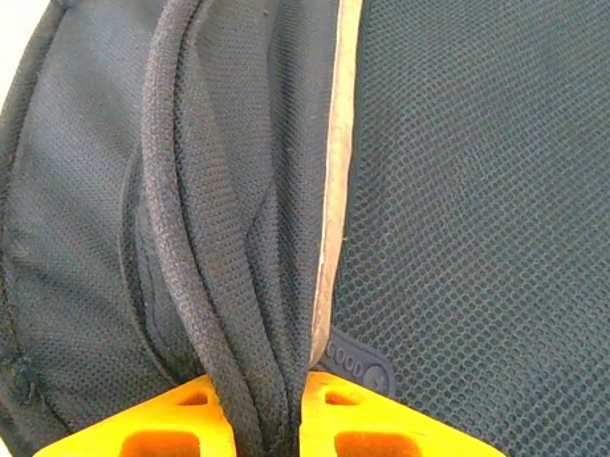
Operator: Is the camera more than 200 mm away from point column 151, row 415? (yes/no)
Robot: No.
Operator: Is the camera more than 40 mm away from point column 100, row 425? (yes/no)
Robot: Yes.
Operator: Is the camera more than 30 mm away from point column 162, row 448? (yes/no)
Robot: Yes.
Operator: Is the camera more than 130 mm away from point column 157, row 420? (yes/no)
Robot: No.
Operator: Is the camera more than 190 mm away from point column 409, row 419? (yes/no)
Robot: No.
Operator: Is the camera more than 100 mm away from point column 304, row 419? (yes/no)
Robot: No.
